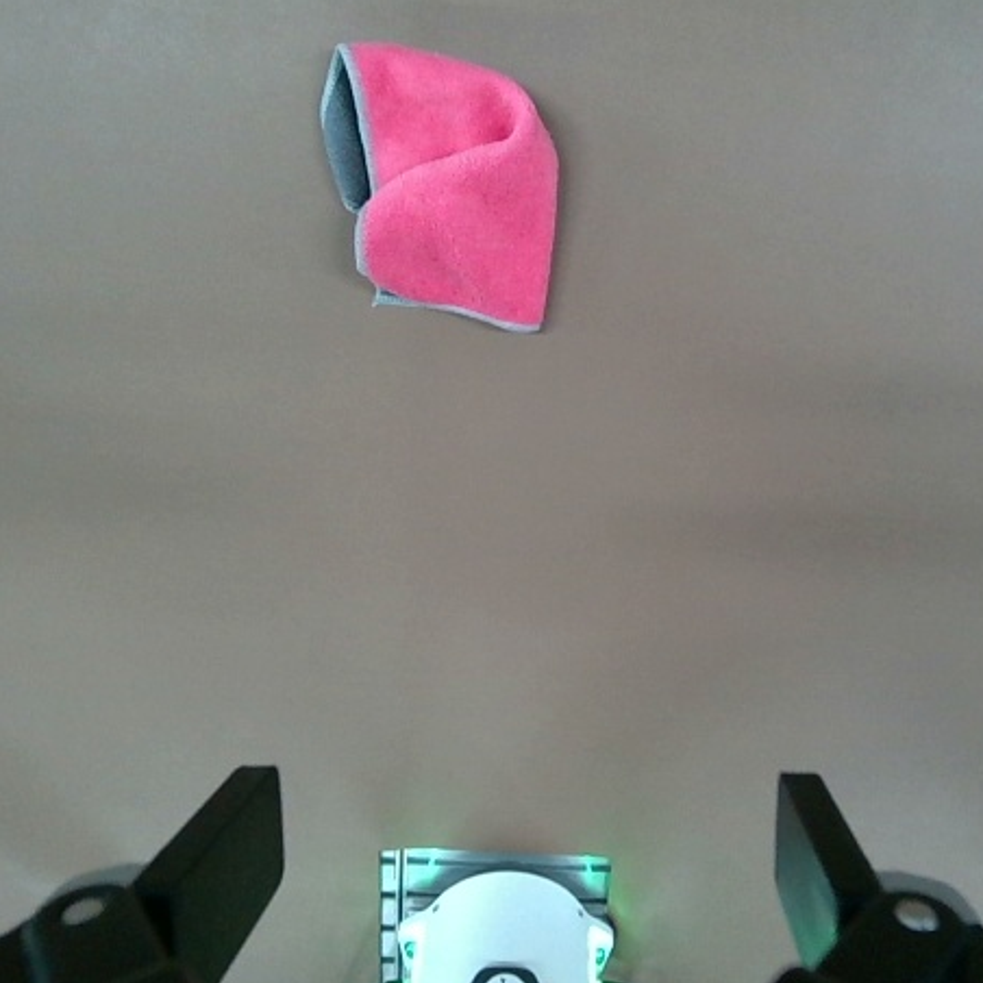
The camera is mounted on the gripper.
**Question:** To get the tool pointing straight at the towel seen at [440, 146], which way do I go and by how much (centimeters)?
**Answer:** Left: 7.6 cm; up: 21.8 cm.

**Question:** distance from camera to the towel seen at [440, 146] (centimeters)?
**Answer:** 49.8 cm.

